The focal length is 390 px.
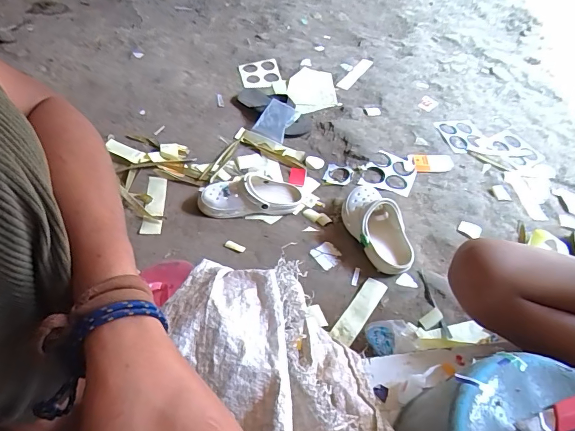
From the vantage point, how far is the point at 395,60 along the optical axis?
140.5 centimetres

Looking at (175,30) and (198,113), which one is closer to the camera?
(198,113)

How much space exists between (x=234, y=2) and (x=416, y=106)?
0.895 metres

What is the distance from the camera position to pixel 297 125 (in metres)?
1.146

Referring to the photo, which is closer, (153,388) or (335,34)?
(153,388)

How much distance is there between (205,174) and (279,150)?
22.3 centimetres

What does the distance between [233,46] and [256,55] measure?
4.15 inches

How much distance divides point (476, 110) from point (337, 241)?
2.431ft

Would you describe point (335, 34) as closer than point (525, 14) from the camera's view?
Yes

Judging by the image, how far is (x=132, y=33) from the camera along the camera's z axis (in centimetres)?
136.3

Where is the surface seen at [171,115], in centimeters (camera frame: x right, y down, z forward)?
(-33.3, -28.7, 113.6)

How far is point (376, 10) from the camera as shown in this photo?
167.0 cm

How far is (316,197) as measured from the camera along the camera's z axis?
39.76 inches

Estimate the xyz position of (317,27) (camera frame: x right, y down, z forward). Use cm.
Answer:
(11.8, -74.5, 155.0)

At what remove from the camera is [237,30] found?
1441mm

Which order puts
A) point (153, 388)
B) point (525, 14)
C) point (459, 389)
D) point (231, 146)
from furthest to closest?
point (525, 14) → point (231, 146) → point (459, 389) → point (153, 388)

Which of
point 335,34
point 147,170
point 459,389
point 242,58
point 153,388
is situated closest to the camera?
point 153,388

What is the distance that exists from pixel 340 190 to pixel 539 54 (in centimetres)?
113.5

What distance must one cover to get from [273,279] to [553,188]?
898mm

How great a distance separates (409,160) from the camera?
1.058 metres

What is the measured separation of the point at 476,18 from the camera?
172.9 centimetres

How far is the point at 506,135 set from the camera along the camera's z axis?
3.856ft

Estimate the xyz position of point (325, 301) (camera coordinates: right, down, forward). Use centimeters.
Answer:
(7.6, 17.2, 78.1)
